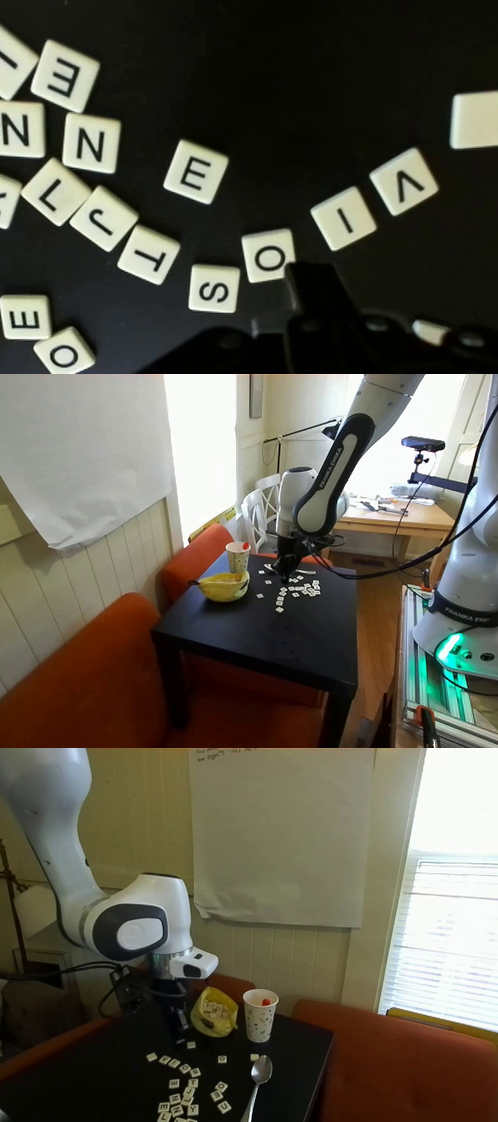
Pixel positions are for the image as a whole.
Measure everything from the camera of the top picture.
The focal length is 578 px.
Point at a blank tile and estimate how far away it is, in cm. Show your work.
Pixel: (481, 120)
Edge pixels: (479, 93), (483, 148)
Span in pixels = √((483 − 479)² + (148 − 93)²) = 55 px
Actual span ≈ 1.9 cm
Depth = focal length × actual span ÷ span in pixels = 578 × 1.9 ÷ 55 = 20.0 cm
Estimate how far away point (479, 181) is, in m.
0.21
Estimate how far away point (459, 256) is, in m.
0.22
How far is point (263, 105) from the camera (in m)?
0.20
